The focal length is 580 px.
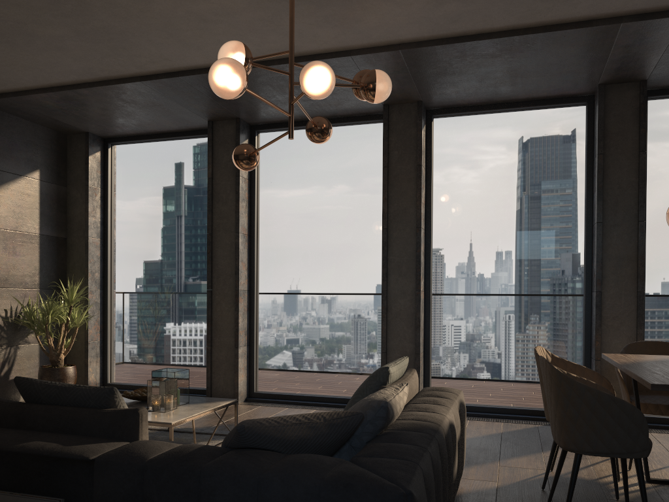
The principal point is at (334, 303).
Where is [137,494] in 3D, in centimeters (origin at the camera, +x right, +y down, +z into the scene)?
(-66, 64, 194)

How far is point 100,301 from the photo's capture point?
6832 mm

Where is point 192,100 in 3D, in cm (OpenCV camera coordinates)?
(-136, -195, 552)

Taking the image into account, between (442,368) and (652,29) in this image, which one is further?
(442,368)

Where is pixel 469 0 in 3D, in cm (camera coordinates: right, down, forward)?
(87, -196, 373)

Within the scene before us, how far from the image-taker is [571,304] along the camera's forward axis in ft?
17.7

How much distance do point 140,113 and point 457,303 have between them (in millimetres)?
3763

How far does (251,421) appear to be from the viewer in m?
2.03

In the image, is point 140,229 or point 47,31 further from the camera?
point 140,229

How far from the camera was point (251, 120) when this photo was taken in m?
6.13

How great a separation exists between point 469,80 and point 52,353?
4909 mm

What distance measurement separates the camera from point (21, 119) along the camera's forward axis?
611 cm

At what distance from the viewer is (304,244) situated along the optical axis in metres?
6.16

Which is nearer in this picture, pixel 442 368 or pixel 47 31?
pixel 47 31

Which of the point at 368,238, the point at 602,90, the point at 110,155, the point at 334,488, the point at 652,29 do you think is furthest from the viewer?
the point at 110,155

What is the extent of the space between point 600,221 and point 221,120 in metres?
3.90

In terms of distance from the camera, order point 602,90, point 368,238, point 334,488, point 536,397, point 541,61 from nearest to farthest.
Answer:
1. point 334,488
2. point 541,61
3. point 602,90
4. point 536,397
5. point 368,238

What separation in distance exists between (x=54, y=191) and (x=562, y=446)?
6024 mm

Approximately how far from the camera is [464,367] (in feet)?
18.6

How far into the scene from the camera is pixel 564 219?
539 centimetres

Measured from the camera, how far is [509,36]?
4.13 metres

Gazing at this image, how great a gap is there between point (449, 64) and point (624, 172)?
5.92ft

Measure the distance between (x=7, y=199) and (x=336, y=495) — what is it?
5.66m
